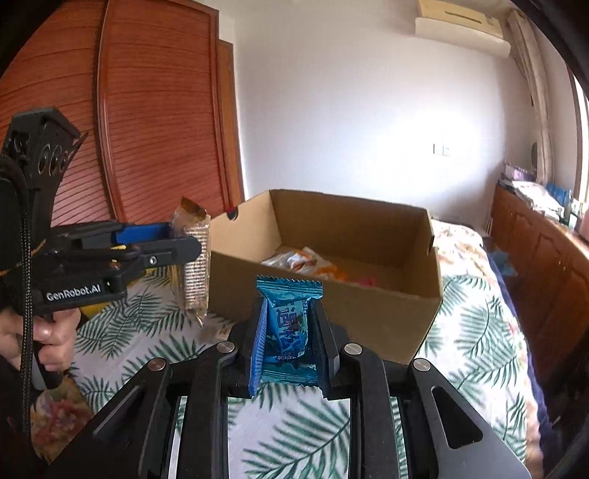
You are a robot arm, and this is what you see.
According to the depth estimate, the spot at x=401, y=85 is 1.42 m from the camera.
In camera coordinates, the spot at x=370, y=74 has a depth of 1.47 m.
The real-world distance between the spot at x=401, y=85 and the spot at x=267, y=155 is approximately 1.44 m.
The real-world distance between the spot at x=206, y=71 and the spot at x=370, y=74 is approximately 1.32 m.
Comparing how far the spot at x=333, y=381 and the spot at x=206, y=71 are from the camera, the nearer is the spot at x=333, y=381.
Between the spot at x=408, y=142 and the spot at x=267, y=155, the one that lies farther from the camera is the spot at x=267, y=155.
